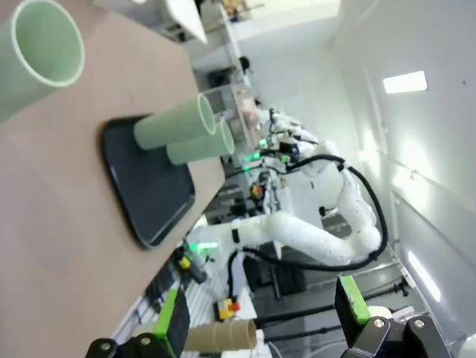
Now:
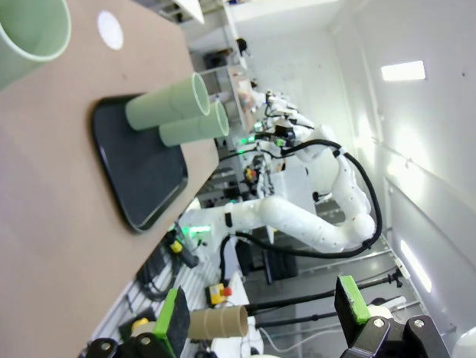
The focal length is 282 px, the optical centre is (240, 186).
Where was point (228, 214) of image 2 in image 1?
[235, 230]
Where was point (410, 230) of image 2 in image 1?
[417, 241]
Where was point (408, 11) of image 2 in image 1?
[406, 22]
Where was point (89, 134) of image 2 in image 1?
[100, 154]
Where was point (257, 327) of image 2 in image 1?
[265, 341]
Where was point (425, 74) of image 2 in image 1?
[427, 84]
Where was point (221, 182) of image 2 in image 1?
[227, 199]
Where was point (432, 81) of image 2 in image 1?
[434, 91]
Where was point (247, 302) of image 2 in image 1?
[255, 316]
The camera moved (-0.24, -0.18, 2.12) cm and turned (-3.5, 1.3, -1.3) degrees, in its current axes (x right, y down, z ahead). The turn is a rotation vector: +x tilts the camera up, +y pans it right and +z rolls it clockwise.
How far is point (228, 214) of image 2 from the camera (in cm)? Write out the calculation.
Same point in image 1: (235, 230)
Lens distortion: small
With the camera's turn undone = (235, 230) rotated by (3.5, -1.3, 1.3) degrees = (228, 212)
Shift in y = 212 − 214 = -2 px, too small to triangulate
Estimated depth ≈ 105.8 cm
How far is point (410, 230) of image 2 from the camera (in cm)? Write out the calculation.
Same point in image 1: (417, 241)
Lens distortion: too large to triangulate
Estimated depth ≈ 317.6 cm
